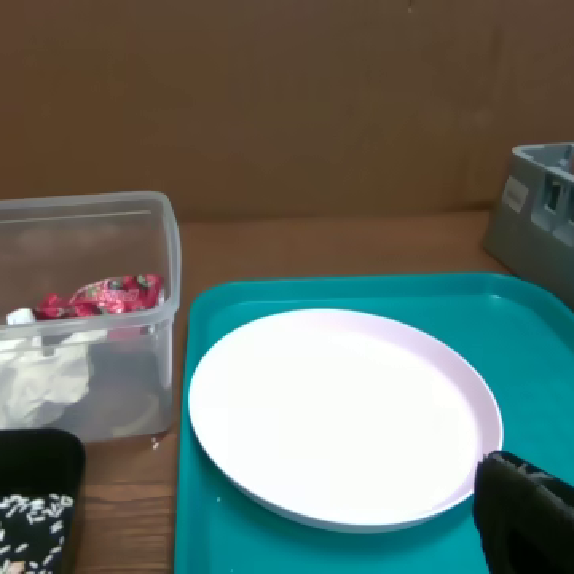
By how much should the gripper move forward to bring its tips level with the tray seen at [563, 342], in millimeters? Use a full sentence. Along the gripper's pointing direction, the tray seen at [563, 342] lies ahead of the fingertips by 268 mm.
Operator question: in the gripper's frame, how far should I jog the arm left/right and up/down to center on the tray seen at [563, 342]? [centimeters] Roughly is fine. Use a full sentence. To line the gripper up with the tray seen at [563, 342] in its own frame, it should move 26 cm right and 14 cm down.
